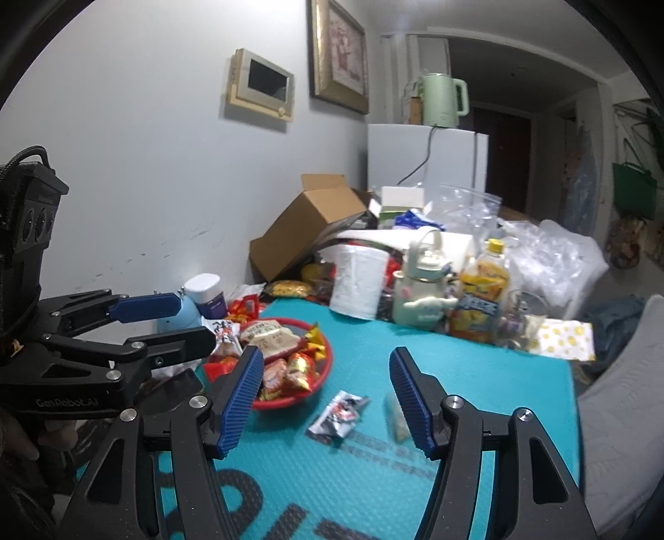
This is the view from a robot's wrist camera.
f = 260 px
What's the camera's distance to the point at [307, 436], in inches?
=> 11.2in
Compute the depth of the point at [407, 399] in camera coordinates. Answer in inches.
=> 3.5in
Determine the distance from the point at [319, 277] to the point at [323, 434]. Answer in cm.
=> 36.5cm
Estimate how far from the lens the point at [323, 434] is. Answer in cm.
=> 28.6cm
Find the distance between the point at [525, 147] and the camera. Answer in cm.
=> 229.1cm
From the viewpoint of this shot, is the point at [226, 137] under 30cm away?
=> Nope
